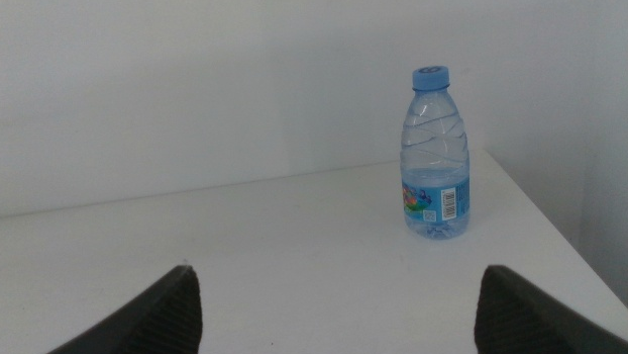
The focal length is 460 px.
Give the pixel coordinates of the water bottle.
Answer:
(434, 157)

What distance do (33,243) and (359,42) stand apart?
0.469 meters

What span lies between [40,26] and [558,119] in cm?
67.2

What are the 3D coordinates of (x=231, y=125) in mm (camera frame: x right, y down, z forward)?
(-112, -69, 622)

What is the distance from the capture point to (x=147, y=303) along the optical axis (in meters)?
0.092

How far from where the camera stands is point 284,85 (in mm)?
596

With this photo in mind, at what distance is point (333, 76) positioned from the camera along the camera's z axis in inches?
23.21

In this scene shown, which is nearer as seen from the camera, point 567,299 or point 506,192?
point 567,299

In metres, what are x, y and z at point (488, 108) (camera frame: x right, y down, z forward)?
(0.230, -0.090, 0.606)

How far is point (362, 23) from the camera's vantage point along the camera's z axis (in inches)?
22.06

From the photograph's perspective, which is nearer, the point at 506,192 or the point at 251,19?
the point at 506,192

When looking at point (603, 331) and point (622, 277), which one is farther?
point (622, 277)

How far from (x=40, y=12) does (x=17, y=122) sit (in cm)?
15.8

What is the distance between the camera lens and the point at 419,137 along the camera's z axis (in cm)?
41.1

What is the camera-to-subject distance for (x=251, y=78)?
1.941 ft

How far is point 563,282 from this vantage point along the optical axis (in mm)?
371

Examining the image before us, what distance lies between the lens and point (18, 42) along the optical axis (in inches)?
22.52

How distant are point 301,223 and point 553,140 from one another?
370 millimetres
